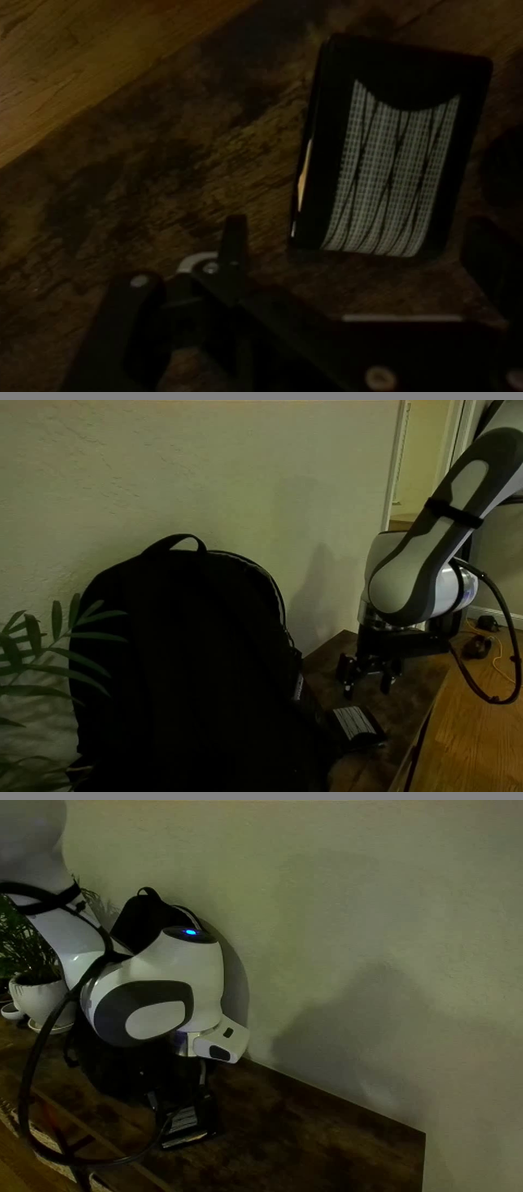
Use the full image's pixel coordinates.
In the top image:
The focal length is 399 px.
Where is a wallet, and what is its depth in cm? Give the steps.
Position in the image: (392, 169)
Edges: (370, 254), (408, 45)
Apparent size = √((408 - 370)² + (254 - 45)²) = 212 px
Actual size ≈ 11.2 cm
Depth = focal length · actual size / apparent size = 399 · 11.2 / 212 = 21.1 cm
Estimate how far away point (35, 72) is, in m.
0.92
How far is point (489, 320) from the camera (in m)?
0.28
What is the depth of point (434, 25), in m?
0.21
